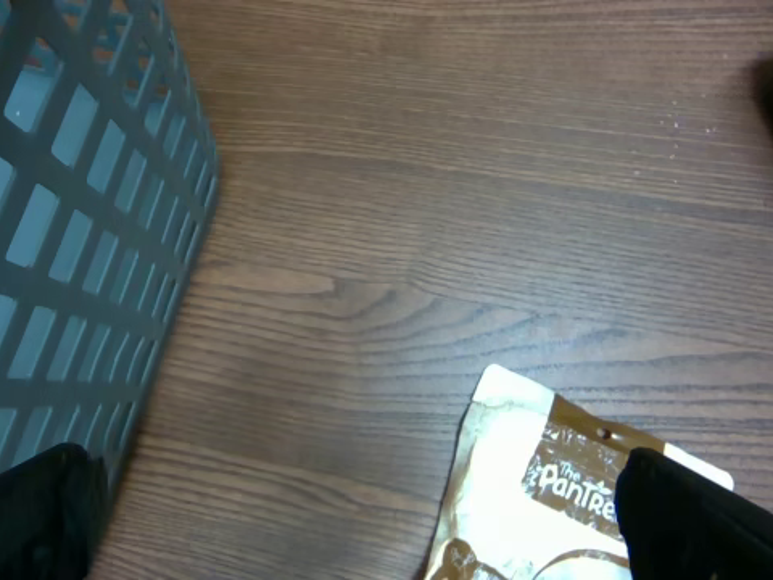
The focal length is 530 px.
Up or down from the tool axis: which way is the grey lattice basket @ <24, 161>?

Move up.

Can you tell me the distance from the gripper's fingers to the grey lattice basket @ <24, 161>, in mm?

143 mm from the fingertips.

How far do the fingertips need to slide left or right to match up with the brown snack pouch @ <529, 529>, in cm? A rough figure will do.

11 cm right, roughly.

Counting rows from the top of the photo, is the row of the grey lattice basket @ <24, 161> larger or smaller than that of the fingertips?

The row number is smaller for the grey lattice basket @ <24, 161>.

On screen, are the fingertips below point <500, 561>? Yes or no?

No.

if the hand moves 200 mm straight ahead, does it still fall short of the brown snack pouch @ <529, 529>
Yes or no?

No.

